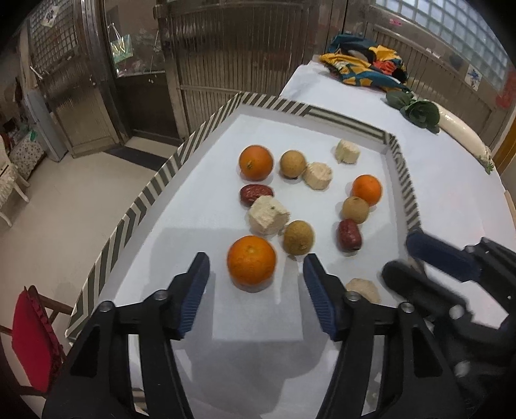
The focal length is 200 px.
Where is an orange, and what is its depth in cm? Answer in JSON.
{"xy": [251, 263], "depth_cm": 11.7}
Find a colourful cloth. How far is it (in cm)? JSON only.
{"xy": [364, 69], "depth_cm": 36.1}
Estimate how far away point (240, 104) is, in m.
0.25
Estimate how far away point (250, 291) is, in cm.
13.4
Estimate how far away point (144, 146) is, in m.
1.44
